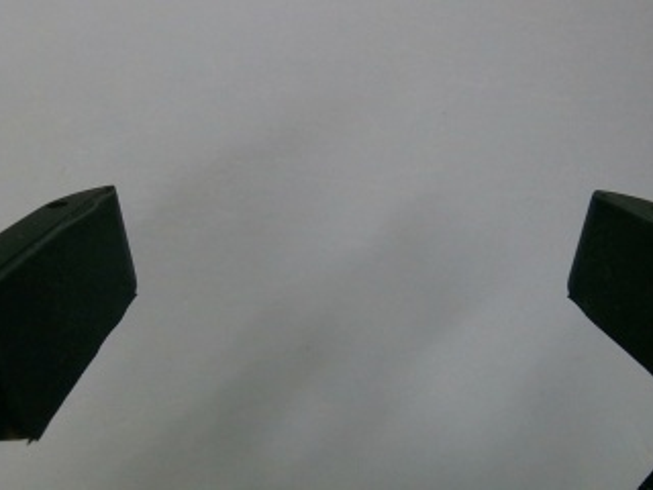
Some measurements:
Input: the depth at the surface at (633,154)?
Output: 19.5 cm
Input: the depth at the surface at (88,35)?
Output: 22.0 cm
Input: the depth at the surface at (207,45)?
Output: 21.8 cm
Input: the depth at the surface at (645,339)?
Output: 7.3 cm
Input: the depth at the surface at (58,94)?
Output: 20.3 cm
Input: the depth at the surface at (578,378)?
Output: 15.5 cm
